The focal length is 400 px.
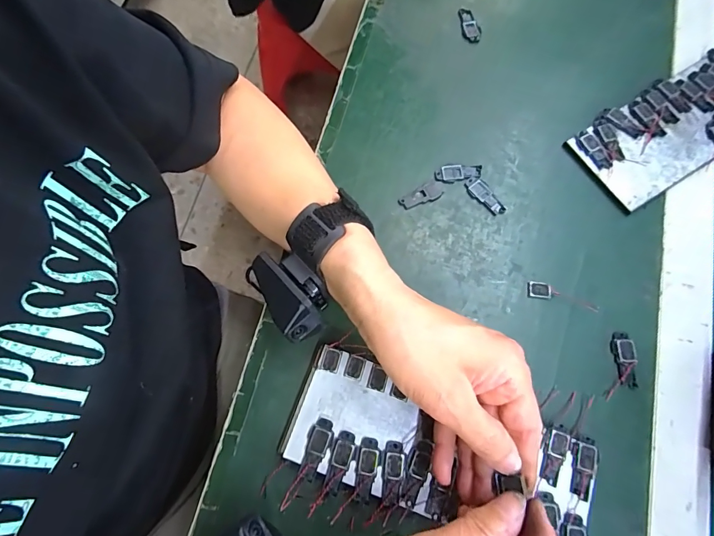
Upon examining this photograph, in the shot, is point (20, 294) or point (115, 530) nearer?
point (20, 294)

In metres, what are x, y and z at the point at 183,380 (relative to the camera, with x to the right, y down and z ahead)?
(-0.164, 0.107, 0.382)

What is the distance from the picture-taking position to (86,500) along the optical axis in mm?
276

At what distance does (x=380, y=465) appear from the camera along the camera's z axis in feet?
0.894

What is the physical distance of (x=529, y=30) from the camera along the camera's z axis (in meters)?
0.395

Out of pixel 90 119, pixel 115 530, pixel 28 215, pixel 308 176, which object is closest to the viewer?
pixel 28 215

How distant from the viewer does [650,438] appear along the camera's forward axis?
292 millimetres

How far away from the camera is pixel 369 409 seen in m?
0.285

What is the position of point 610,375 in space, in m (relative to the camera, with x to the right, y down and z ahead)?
(0.190, 0.081, 0.302)

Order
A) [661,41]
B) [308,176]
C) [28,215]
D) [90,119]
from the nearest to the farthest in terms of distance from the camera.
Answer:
[28,215], [90,119], [308,176], [661,41]

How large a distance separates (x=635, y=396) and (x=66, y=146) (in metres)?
0.411

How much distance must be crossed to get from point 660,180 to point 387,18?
0.292 meters

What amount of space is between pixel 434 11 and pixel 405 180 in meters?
0.193

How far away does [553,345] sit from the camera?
31.1cm

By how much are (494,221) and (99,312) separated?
0.299 m

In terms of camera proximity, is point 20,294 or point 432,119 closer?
point 20,294

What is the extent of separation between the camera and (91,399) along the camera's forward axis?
0.252m

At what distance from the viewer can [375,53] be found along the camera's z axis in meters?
0.389

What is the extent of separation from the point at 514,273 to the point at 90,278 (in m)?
0.300

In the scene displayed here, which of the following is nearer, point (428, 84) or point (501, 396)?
point (501, 396)

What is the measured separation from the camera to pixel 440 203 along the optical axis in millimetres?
345

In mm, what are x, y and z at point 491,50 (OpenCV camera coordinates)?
(130, -209, 389)

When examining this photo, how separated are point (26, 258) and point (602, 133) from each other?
42.3 cm
